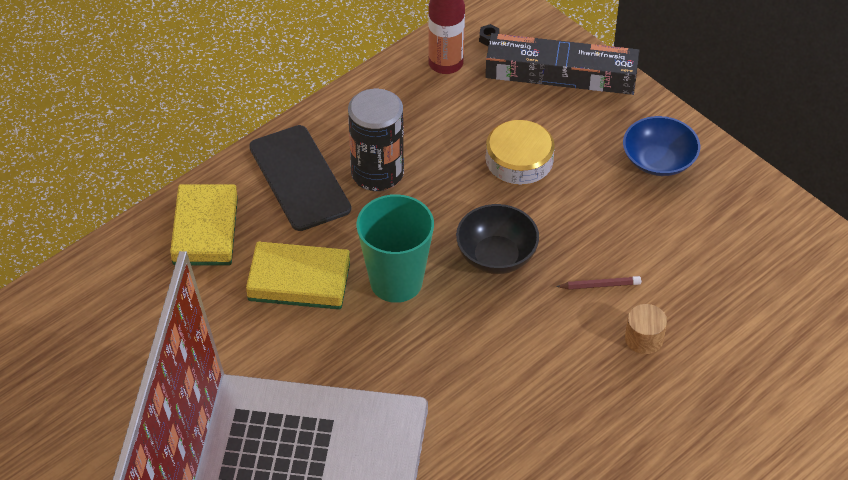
What's the distance from my viewpoint to the cylinder at pixel [645, 329]? Measure in feet. Number only. 6.6
How far does the cylinder at pixel [645, 329] sit from the cup at pixel [395, 234]? Measure in feet. Number only. 1.0
At what distance from the camera does the cup at pixel [395, 234] appear? Measure in feet. Number only. 6.9
Depth reading at point [37, 374]? Measure in feet. Number only. 6.6
